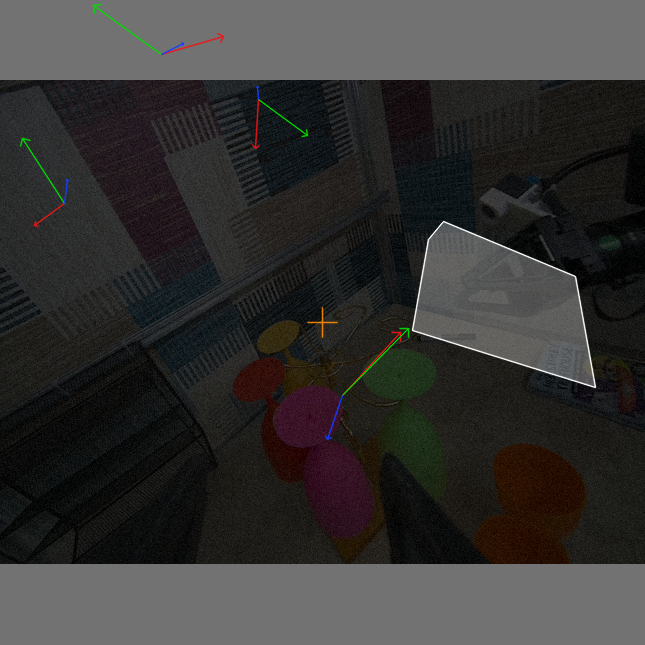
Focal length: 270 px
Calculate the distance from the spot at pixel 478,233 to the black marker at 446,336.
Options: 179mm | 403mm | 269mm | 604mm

269mm

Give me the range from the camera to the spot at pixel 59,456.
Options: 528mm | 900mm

528mm

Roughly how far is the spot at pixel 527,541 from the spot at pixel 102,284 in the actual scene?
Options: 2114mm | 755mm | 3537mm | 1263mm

755mm

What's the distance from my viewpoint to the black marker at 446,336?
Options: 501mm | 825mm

825mm

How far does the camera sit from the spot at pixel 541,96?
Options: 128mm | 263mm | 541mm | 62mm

541mm

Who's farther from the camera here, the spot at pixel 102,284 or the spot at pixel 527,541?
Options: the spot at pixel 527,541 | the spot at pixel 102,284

the spot at pixel 102,284

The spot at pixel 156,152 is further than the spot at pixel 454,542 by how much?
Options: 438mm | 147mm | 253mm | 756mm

438mm

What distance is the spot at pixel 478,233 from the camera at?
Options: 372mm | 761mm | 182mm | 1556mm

761mm

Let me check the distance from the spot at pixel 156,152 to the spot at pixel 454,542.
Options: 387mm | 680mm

680mm

